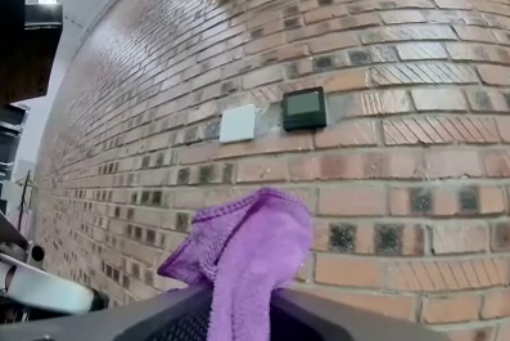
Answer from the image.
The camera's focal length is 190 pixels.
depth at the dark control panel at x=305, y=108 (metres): 0.36
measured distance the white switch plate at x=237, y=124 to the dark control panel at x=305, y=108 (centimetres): 16
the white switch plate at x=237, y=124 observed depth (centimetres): 45
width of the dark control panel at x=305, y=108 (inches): 3
